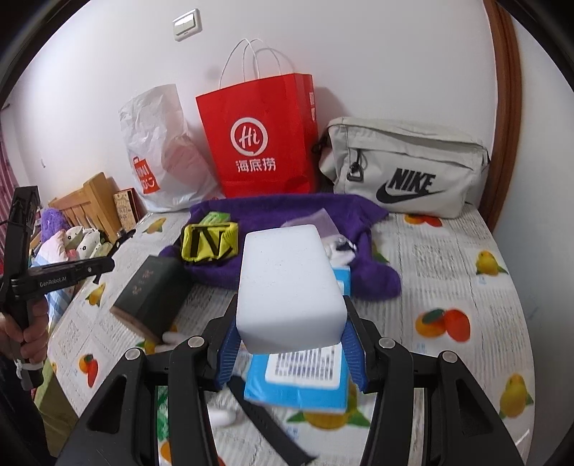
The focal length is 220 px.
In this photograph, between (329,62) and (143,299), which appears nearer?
(143,299)

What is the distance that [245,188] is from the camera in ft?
1.652

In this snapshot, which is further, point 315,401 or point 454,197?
point 454,197

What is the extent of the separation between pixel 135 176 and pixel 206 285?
16.34 inches

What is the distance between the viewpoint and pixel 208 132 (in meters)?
0.425

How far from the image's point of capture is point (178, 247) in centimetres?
37.1

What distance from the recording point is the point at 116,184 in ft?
2.544

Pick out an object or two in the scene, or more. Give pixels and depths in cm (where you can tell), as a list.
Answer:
- white foam block [287,279]: 11.0 cm
- white wall [394,53]
- grey Nike pouch [405,171]: 35.1 cm

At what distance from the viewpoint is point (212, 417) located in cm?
16.2

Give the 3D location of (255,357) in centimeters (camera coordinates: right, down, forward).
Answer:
(-3.3, 10.5, 18.2)

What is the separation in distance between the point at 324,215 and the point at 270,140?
0.185 m

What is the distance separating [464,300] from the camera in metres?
0.240

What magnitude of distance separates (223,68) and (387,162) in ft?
1.516

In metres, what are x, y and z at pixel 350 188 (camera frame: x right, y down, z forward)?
(0.116, -0.108, 0.413)

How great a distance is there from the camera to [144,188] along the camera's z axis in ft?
1.551

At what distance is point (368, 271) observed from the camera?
0.266 meters

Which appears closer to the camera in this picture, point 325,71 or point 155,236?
point 325,71

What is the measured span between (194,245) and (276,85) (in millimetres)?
330
